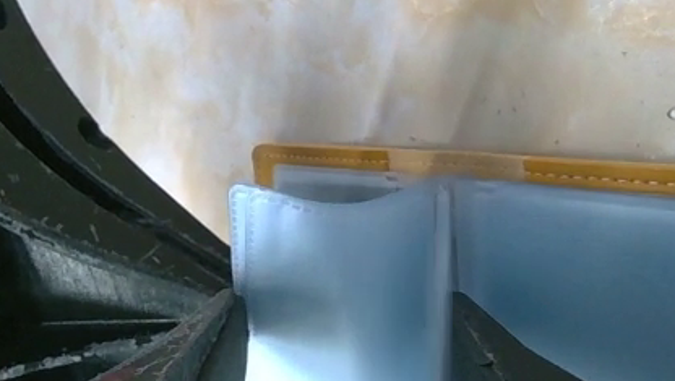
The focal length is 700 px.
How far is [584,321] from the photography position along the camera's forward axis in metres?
0.131

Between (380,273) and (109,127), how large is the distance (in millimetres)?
212

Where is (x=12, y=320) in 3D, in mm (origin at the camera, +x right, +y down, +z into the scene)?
(-73, 29, 158)

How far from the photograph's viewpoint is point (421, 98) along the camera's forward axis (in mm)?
170

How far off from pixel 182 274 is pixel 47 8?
0.251m

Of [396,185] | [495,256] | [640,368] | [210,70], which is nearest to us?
[640,368]

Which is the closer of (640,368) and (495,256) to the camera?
(640,368)

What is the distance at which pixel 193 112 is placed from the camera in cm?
25.5

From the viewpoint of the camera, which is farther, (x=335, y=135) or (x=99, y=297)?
(x=335, y=135)

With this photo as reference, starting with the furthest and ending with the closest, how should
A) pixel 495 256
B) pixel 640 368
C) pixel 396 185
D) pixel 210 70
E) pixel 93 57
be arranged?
pixel 93 57 → pixel 210 70 → pixel 396 185 → pixel 495 256 → pixel 640 368

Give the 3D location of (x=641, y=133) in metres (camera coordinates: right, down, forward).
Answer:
(0.057, -0.011, 0.129)

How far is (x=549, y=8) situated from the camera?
14.0 cm

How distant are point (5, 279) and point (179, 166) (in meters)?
0.119

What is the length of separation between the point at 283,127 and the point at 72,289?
0.083 meters

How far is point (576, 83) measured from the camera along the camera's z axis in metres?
0.138

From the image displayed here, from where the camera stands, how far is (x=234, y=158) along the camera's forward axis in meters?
0.239

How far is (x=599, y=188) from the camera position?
130mm

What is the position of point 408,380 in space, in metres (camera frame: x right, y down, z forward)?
(0.014, 0.039, 0.142)

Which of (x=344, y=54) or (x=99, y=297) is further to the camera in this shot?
(x=344, y=54)

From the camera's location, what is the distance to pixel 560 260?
13.4 cm

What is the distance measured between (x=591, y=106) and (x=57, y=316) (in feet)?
0.408

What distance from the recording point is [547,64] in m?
0.142
